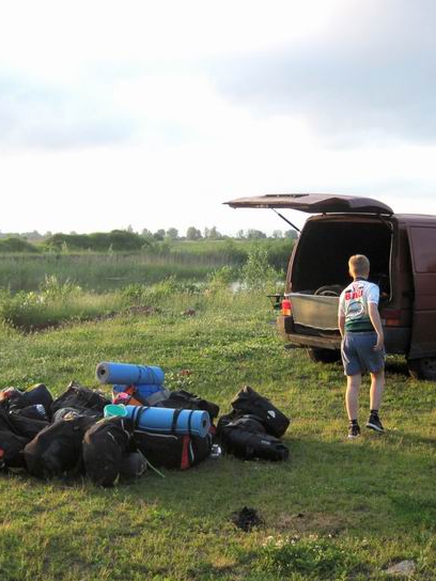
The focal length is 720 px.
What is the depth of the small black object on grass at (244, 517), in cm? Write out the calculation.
Opposite edges: (234, 525), (257, 511)
Actual span ≈ 17.0 cm
Apparent span = √((257 − 234)² + (525 − 511)²) = 27 px
Depth = focal length × actual span ÷ apparent span = 720 × 17.0 ÷ 27 = 453.3 cm
